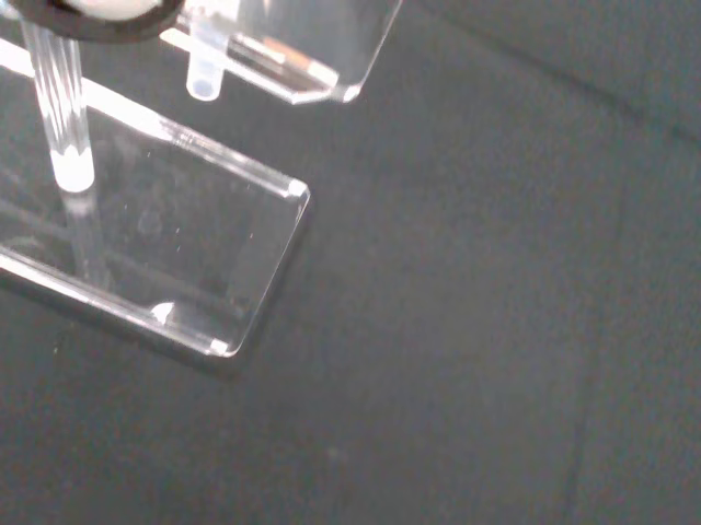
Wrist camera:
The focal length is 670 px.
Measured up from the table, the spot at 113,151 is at 0.0 cm.
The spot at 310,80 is 18.4 cm above the table.
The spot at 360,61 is 18.6 cm above the table.
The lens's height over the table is 29.7 cm.
